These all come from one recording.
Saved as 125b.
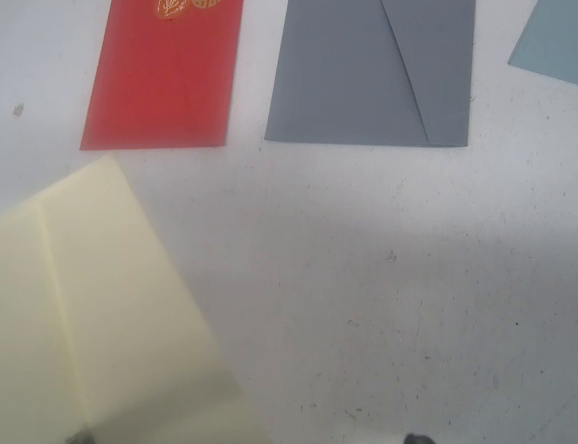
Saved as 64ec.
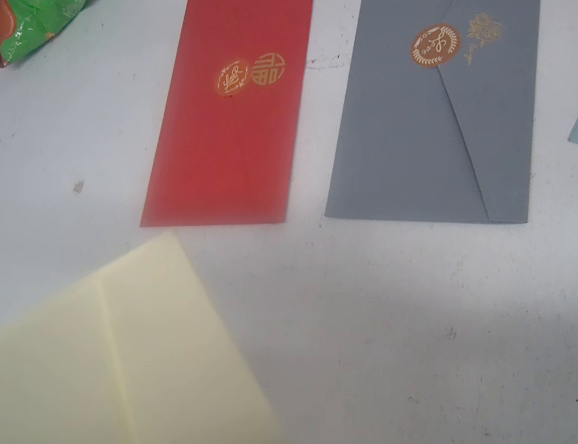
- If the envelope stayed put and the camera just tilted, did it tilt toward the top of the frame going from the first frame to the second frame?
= yes
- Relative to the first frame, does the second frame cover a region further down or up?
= up
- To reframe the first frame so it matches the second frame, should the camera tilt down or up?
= up
